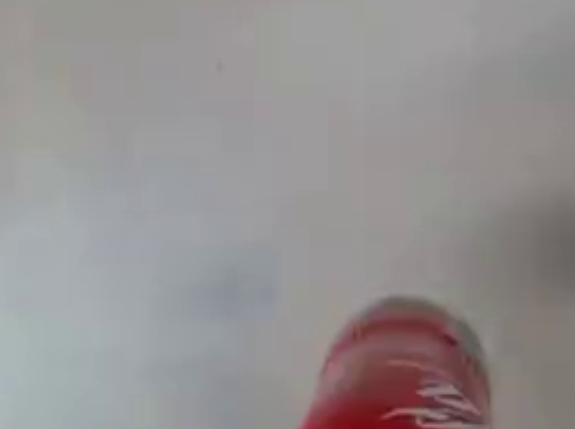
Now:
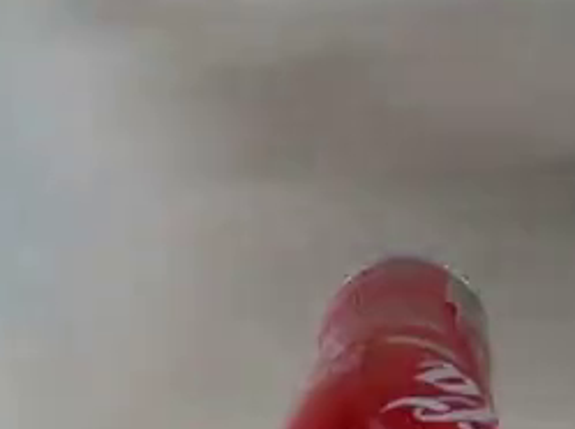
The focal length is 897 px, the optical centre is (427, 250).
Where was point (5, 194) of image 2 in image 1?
[217, 335]
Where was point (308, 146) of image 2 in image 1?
[554, 286]
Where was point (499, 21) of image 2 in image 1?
out of view
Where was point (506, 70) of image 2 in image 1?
out of view
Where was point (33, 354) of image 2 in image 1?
out of view
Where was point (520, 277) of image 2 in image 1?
out of view
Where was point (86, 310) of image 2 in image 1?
out of view
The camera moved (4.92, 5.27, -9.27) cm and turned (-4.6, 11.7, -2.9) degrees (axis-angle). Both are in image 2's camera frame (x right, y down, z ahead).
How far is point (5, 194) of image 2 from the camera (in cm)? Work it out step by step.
In image 1: (217, 335)
Lens distortion: small
With the camera's turn undone = (217, 335) rotated by (4.6, -11.7, 2.9) degrees = (10, 250)
Disparity in y = 250 - 194 = 56 px
Pixels from centre = 250 - 250 = 0 px
Depth = (focal length * move down - pixels from centre * move ahead) / disparity = (897 * 5.27 - 0 * (-9.27)) / 56 = (4727.19 - 0) / 56 = 4727.19 / 56 = 84.4 cm
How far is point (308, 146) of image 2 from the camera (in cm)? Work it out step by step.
In image 1: (554, 286)
Lens distortion: small
With the camera's turn undone = (554, 286) rotated by (4.6, -11.7, 2.9) degrees = (370, 215)
Disparity in y = 215 - 146 = 69 px
Pixels from centre = 215 - 250 = -35 px
Depth = (focal length * move down - pixels from centre * move ahead) / disparity = (897 * 5.27 - (-35) * (-9.27)) / 69 = (4727.19 - 324.45) / 69 = 4402.74 / 69 = 63.8 cm
